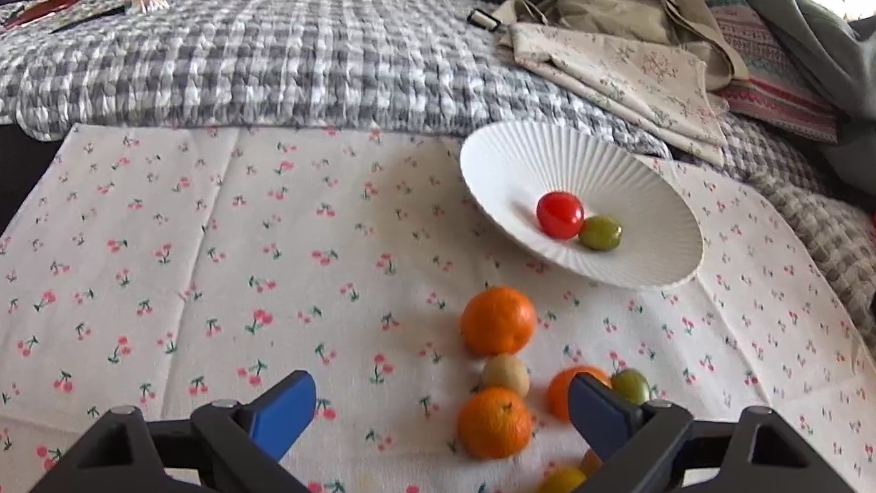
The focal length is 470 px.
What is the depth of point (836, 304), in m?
0.369
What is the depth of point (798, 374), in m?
0.311
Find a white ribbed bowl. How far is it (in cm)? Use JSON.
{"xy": [630, 174], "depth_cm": 41.8}
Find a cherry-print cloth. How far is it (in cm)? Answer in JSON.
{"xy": [199, 287], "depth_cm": 26.6}
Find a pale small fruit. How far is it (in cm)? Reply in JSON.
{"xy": [506, 374], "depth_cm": 24.5}
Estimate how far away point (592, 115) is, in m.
0.492
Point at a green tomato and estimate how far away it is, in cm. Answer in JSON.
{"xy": [600, 232], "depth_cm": 35.2}
